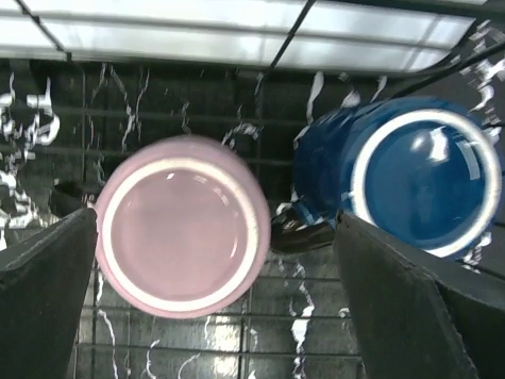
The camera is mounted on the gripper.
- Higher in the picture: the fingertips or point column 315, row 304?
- the fingertips
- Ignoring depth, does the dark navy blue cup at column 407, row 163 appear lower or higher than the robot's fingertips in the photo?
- higher
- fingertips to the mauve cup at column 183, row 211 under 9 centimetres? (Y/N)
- Y
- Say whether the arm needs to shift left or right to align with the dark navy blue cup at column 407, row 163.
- right
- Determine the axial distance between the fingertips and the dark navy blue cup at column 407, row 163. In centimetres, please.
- 4.4 centimetres
